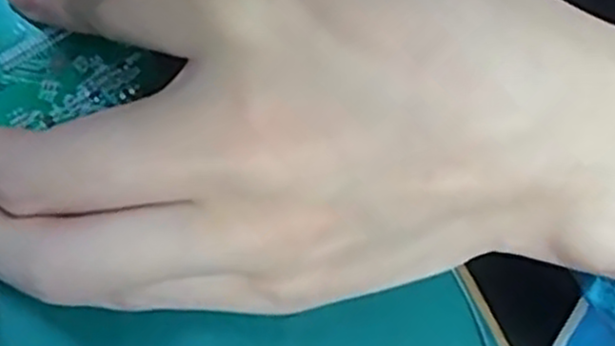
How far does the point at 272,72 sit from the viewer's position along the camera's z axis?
142 mm

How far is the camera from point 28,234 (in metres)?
0.15

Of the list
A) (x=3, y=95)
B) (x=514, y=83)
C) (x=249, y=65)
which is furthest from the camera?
(x=3, y=95)

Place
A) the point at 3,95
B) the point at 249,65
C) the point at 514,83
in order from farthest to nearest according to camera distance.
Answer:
the point at 3,95 → the point at 514,83 → the point at 249,65

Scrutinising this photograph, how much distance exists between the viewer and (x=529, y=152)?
0.17 metres

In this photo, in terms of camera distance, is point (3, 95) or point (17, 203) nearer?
point (17, 203)

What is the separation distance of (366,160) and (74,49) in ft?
0.30

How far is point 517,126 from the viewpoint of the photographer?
0.540 ft

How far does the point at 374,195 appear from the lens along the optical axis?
15.8cm

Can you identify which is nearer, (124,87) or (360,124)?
(360,124)

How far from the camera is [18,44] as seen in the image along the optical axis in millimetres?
198

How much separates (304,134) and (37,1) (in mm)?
91

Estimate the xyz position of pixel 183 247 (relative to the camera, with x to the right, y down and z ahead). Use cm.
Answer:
(-2.5, 1.5, 15.4)

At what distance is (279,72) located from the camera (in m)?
0.14

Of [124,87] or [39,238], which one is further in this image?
[124,87]

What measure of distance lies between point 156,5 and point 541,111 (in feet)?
0.27

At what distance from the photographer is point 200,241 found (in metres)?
0.15

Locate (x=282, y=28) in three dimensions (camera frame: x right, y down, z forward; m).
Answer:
(-0.005, -0.027, 0.140)

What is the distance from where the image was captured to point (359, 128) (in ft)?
0.49

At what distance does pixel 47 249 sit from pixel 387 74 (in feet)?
0.25

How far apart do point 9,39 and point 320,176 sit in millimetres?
102

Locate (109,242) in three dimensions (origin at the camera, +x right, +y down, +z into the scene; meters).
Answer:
(-0.040, 0.014, 0.152)

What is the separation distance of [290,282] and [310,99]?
4.4 cm
